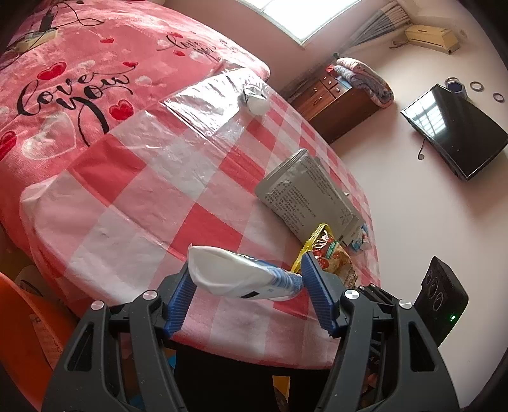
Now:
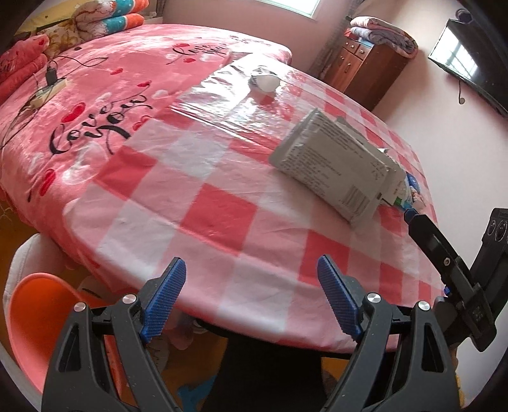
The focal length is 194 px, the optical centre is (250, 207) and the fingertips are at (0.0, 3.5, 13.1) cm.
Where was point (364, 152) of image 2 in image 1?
[337, 199]
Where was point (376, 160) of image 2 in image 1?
[346, 207]
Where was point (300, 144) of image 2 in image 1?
[286, 181]
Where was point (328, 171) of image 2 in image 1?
[305, 211]
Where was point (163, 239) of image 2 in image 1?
[151, 261]
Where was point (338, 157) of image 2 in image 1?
[316, 200]
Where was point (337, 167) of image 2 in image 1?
[314, 209]
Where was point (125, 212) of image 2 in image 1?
[106, 220]
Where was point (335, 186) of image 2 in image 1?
[308, 226]
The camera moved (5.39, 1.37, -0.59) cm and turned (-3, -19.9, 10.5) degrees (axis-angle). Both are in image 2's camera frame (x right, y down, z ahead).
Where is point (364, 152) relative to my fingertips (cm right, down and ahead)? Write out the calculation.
Match in image 1: (337, 199)
Lens distortion: too large to triangulate
Estimated depth ≈ 19.2 cm
Right of the camera ≈ 13.2 cm
Down from the camera ≈ -6.4 cm
From the fingertips = (right, down, depth) - fingertips = (13.2, -6.4, 19.2) - (0.0, 3.5, 13.1) = (13.2, -9.9, 6.1) cm
Between the fingers? no
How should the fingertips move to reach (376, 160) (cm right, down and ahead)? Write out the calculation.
Match in image 1: (346, 207)
Lens distortion: too large to triangulate
Estimated depth ≈ 19.1 cm
Right of the camera ≈ 15.0 cm
Down from the camera ≈ -5.6 cm
From the fingertips = (right, down, depth) - fingertips = (15.0, -5.6, 19.1) - (0.0, 3.5, 13.1) = (15.0, -9.1, 6.0) cm
Between the fingers? no
